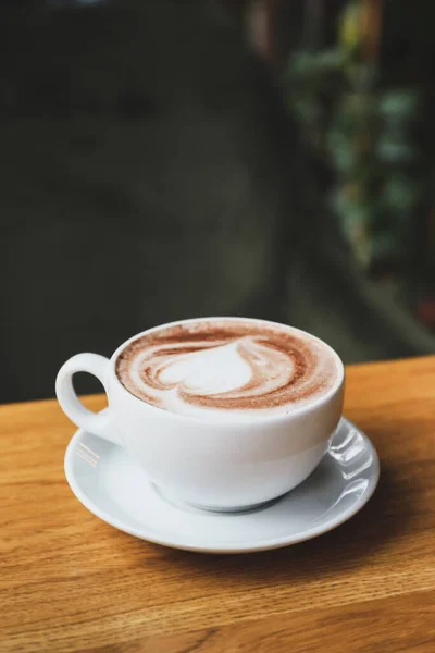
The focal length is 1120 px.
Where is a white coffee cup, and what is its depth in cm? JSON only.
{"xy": [208, 442], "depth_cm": 51.5}
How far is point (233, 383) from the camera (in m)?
0.55
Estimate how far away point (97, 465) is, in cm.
59.4
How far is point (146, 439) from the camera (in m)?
0.53
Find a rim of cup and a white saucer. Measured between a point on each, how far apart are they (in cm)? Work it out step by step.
Rim of cup: at (227, 414), depth ~ 52.4 cm
White saucer: at (220, 529), depth ~ 54.0 cm
Difference in the image plane ~ 5.7 cm
Depth difference = 54.0 - 52.4 = 1.6 cm
Straight-line distance = sqrt(difference in the image plane**2 + depth difference**2) = sqrt(5.7**2 + 1.6**2) = 5.9 cm
